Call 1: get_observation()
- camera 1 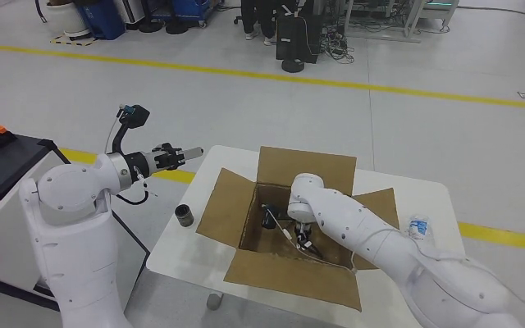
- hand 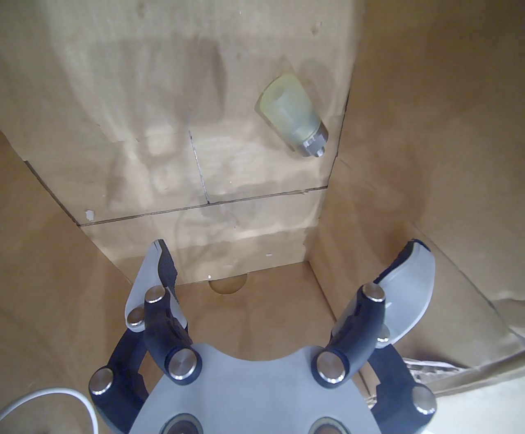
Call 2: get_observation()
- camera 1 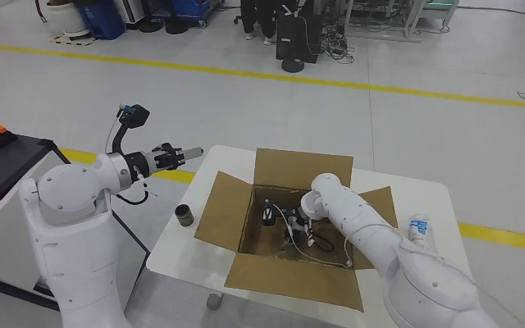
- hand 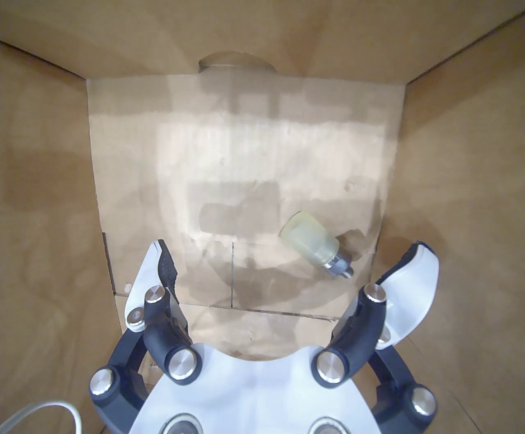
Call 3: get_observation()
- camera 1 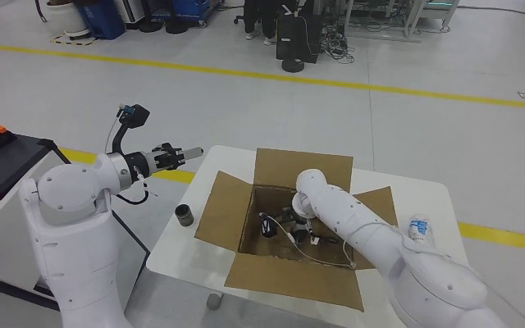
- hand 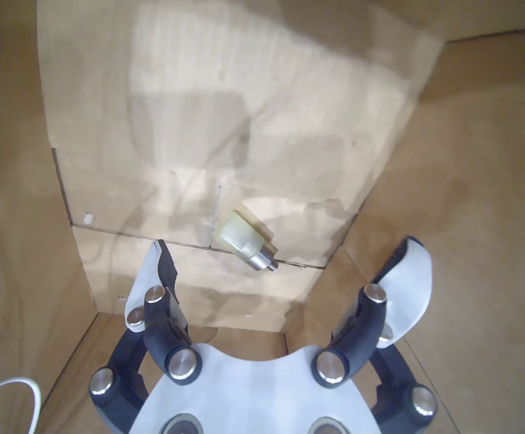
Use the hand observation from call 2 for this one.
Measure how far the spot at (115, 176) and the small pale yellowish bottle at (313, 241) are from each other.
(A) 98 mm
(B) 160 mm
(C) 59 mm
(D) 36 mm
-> (B) 160 mm
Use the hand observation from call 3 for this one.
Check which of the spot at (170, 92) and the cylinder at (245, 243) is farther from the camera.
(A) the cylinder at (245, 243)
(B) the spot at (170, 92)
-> (A) the cylinder at (245, 243)
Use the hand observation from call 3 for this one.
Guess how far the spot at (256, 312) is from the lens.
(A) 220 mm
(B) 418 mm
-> (A) 220 mm
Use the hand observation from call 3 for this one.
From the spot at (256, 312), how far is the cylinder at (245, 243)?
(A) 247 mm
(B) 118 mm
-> (B) 118 mm
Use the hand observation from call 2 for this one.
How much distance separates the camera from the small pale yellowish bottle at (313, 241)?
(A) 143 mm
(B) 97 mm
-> (A) 143 mm
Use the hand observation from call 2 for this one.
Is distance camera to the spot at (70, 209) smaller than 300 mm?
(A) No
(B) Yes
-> (B) Yes
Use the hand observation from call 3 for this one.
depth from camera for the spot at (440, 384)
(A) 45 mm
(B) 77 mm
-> (B) 77 mm
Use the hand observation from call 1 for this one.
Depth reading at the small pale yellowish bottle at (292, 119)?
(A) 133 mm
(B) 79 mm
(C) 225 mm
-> (A) 133 mm
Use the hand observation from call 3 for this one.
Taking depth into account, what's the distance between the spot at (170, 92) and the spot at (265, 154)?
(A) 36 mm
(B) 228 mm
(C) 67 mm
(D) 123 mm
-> (C) 67 mm
